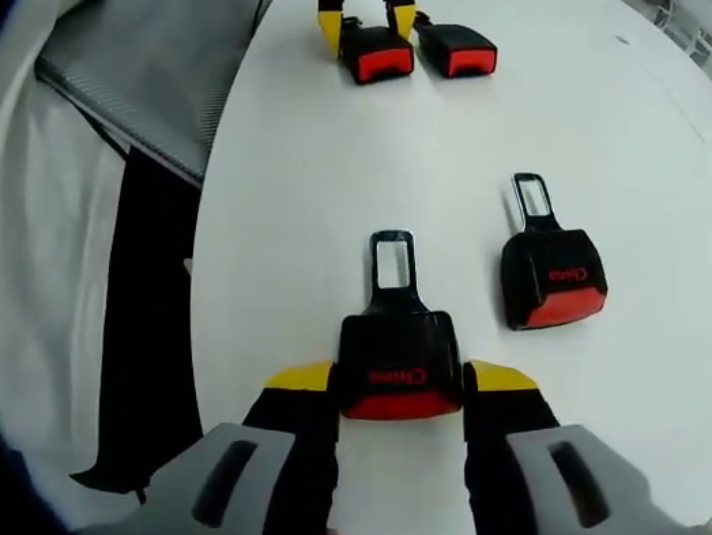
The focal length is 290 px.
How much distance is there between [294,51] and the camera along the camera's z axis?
244 mm

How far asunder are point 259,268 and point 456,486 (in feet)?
0.50

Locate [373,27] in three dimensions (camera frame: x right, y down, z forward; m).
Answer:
(0.010, -0.219, 0.198)

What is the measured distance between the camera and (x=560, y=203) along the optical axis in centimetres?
14.8

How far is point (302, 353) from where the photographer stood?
0.14 meters

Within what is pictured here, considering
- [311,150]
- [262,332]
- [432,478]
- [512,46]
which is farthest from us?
[512,46]

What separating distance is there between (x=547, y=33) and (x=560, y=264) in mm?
398

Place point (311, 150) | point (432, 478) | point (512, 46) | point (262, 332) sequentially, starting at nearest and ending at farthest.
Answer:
point (432, 478), point (262, 332), point (311, 150), point (512, 46)

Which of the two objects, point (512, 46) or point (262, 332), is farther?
point (512, 46)

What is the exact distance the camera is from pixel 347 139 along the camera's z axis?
0.18 metres

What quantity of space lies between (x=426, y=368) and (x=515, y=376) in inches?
1.42

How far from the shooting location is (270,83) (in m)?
0.22

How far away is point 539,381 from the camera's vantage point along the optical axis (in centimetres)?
11.5

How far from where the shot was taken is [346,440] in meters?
0.12

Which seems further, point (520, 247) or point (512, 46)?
point (512, 46)

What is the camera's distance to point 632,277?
123 millimetres

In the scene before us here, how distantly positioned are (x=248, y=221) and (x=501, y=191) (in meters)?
0.16

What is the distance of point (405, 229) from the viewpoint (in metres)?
0.15

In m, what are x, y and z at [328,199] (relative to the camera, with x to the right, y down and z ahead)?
(-0.016, -0.040, 0.165)

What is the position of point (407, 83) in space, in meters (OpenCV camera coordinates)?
(0.039, -0.151, 0.200)

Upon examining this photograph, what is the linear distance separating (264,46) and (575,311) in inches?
15.31

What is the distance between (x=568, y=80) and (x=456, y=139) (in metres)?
0.19

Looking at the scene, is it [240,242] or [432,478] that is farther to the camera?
[240,242]
